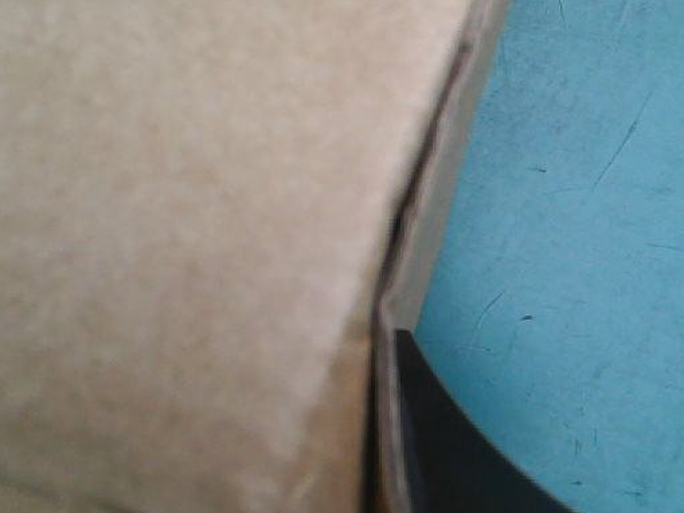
The picture puts the surface at [508, 317] at a depth of 24.7 cm.
The estimated depth of the surface at [481, 85] from the camera is 25.1 cm.
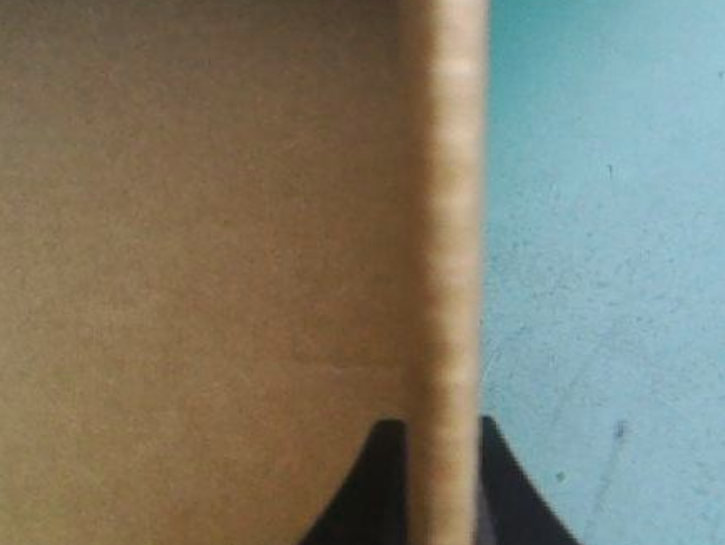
The picture puts the surface at [655, 112] at a depth of 46.3 cm.
The estimated depth of the surface at [617, 435] from the camera is 40.5 cm.
